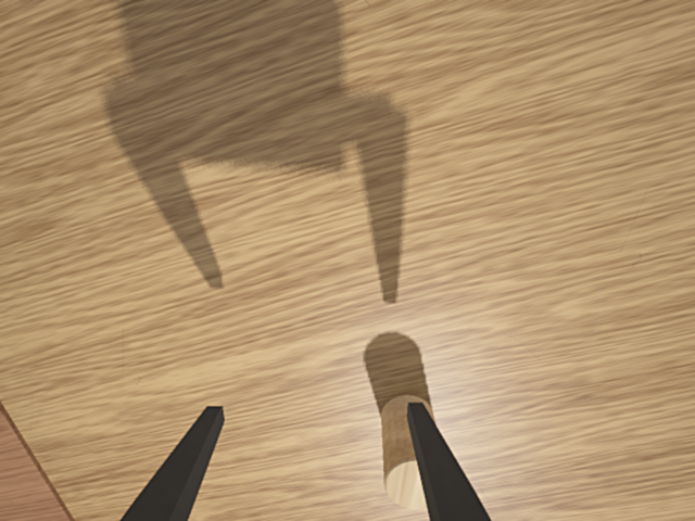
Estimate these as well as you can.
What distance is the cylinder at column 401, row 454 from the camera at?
5.8 in
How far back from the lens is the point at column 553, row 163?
5.8 in
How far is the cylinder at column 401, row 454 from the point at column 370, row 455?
2.1 in
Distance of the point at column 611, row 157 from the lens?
5.7 in
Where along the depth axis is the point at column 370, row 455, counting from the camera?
7.6 in
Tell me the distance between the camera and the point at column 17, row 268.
6.9 in
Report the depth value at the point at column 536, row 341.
6.7 in
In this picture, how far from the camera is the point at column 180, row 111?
5.9 in
